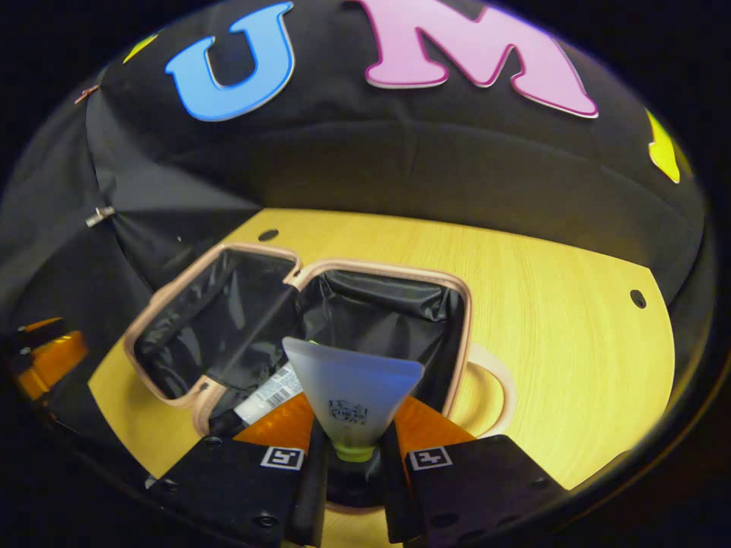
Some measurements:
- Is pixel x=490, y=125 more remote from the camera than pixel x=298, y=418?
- yes
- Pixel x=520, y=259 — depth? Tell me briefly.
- The distance from the camera to pixel x=520, y=259 is 40.7 cm.
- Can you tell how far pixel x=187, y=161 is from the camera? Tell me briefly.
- The estimated depth of pixel x=187, y=161 from the camera is 46.4 cm.
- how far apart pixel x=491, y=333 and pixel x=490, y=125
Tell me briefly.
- Going straight from pixel x=491, y=333 to pixel x=490, y=125 covers 35.0 cm.
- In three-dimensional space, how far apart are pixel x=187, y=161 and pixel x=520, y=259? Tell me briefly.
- The distance of pixel x=187, y=161 from pixel x=520, y=259 is about 83.8 cm.
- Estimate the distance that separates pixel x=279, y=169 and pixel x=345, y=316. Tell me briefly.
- As the crow flies, pixel x=279, y=169 to pixel x=345, y=316 is 38.7 cm.
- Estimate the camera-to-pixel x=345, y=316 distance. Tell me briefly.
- The estimated depth of pixel x=345, y=316 from the camera is 33.4 cm.
